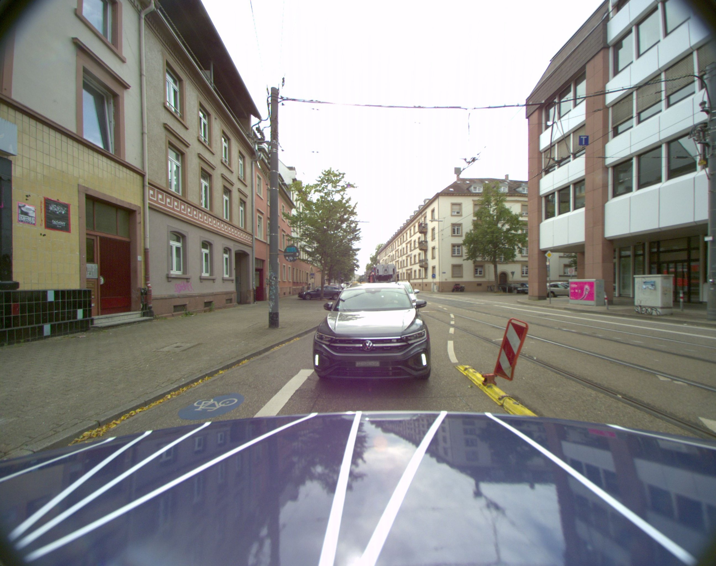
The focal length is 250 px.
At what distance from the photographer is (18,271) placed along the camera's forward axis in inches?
214

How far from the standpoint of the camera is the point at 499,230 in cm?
3124

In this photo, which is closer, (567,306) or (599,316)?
(599,316)

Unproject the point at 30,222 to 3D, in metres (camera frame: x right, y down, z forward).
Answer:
(-7.35, -1.41, 5.62)

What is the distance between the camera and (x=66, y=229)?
634 cm

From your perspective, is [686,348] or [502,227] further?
[502,227]

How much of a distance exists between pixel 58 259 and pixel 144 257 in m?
2.51

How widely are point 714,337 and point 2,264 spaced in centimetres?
1801

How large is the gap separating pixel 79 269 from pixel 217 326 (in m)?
3.83

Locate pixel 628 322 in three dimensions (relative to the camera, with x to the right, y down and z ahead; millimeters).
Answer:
(10971, 1493, 10246)

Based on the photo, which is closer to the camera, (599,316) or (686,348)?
(686,348)

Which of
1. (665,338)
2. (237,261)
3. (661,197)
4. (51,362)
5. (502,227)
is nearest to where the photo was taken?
(51,362)

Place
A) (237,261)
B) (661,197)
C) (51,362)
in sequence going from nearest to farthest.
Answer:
(51,362), (661,197), (237,261)

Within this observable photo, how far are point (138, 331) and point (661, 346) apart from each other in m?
14.4

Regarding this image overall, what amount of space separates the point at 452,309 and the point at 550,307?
6.14m

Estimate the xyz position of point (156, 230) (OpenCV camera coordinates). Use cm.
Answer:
(-748, -201, 925)

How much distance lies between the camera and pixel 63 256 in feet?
20.5

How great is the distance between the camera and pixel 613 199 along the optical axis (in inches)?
555

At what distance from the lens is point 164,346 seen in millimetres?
6294

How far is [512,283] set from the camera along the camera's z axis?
1333 inches

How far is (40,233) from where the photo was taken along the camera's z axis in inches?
228

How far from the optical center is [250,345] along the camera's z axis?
6759mm

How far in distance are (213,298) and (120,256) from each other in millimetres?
5380
